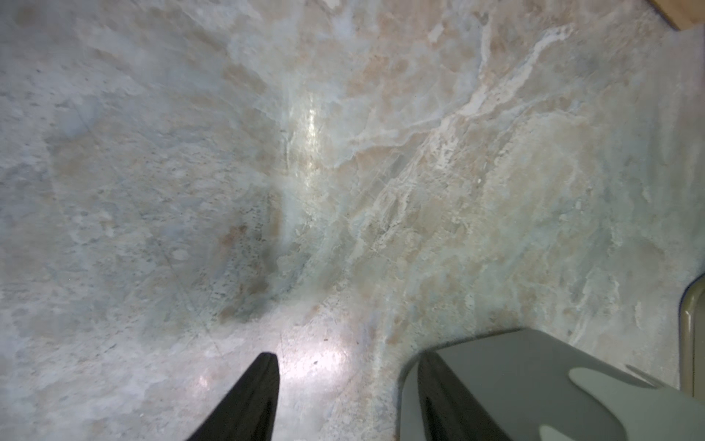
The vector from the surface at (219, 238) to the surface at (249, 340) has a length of 47 mm.
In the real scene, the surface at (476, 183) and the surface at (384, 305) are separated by 83 mm, point to point.
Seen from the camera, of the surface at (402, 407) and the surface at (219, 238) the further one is the surface at (402, 407).
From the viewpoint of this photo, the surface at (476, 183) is 142 mm away.
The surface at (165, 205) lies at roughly 100 mm from the camera.
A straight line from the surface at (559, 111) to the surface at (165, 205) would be 219 mm long.
